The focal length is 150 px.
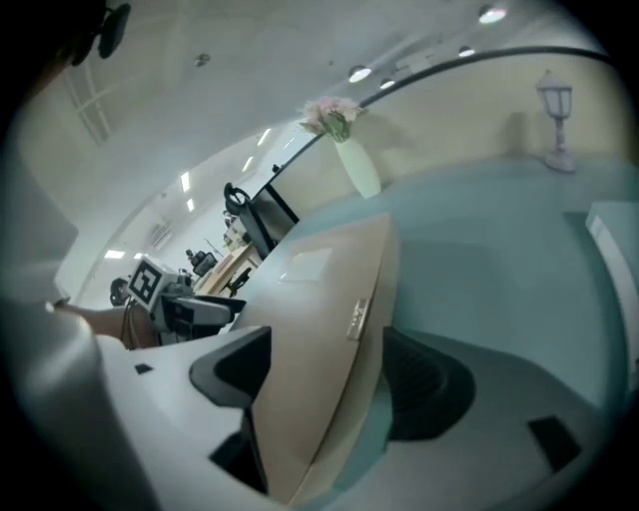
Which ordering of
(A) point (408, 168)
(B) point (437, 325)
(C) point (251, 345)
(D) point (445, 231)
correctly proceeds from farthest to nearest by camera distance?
(A) point (408, 168) → (D) point (445, 231) → (B) point (437, 325) → (C) point (251, 345)

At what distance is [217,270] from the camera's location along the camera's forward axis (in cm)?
124.4

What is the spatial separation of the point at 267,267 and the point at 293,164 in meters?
0.444

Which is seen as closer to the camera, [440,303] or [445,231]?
[440,303]

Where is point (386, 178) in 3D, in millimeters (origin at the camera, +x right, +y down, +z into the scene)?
(201, -241, 440)

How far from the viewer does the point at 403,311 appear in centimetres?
15.3

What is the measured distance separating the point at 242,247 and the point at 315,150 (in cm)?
124.0

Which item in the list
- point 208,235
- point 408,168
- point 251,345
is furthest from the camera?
point 208,235

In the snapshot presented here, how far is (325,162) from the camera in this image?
0.506m

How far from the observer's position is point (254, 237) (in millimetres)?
954

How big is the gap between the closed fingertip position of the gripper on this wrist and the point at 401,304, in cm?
11.2

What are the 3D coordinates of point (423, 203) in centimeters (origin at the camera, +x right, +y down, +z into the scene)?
(20.3, -10.1, 26.9)

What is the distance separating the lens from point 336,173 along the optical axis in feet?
1.712

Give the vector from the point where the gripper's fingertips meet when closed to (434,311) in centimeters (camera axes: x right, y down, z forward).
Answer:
(12.2, 1.0, 2.5)

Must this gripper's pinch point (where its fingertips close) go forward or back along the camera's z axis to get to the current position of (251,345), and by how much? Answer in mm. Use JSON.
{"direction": "back", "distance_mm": 40}

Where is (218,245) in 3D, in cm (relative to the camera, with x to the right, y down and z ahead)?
(-442.5, -28.3, 540.8)

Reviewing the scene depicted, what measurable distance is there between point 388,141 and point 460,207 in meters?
0.284

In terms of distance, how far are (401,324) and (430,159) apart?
43.7 centimetres

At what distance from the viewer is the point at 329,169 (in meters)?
0.522

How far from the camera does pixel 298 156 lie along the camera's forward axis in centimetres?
53.9

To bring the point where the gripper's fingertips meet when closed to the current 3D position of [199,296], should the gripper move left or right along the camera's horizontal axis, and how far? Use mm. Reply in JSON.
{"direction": "left", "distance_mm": 216}

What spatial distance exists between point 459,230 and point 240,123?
3331 mm

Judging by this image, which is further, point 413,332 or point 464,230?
point 464,230

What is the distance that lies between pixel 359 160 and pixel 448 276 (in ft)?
1.162

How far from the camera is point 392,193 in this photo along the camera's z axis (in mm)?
375

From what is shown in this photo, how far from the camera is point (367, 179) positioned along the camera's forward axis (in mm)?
390

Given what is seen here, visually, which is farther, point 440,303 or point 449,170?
point 449,170
